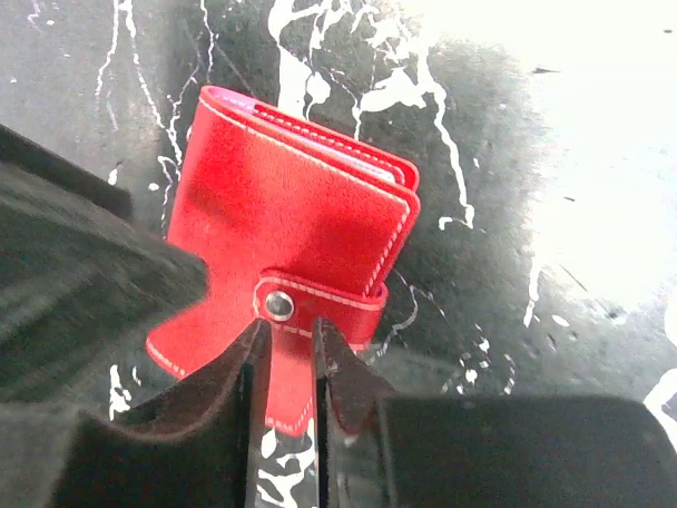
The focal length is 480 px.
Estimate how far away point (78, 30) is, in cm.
16.6
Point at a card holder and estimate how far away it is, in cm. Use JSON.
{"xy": [297, 206], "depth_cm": 14.7}
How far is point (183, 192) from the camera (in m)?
0.16
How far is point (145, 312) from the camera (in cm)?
11.8
